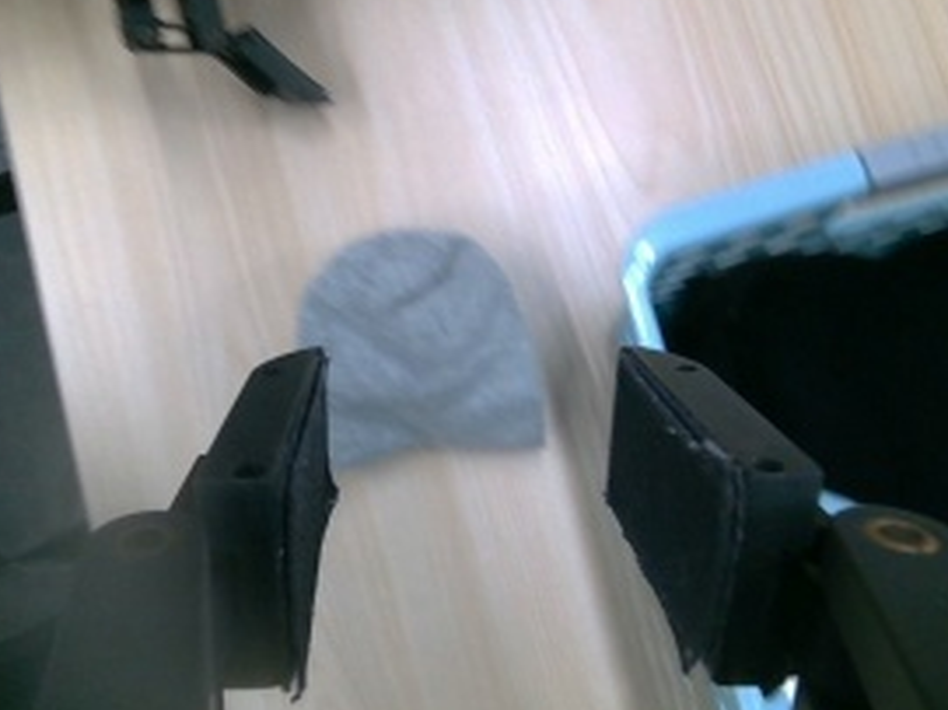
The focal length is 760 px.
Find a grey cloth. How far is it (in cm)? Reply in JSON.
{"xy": [414, 320], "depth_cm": 26.1}
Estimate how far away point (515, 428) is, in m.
0.251
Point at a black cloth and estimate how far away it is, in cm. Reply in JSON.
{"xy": [939, 361], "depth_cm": 24.6}
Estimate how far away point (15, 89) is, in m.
0.312
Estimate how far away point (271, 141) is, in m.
0.297
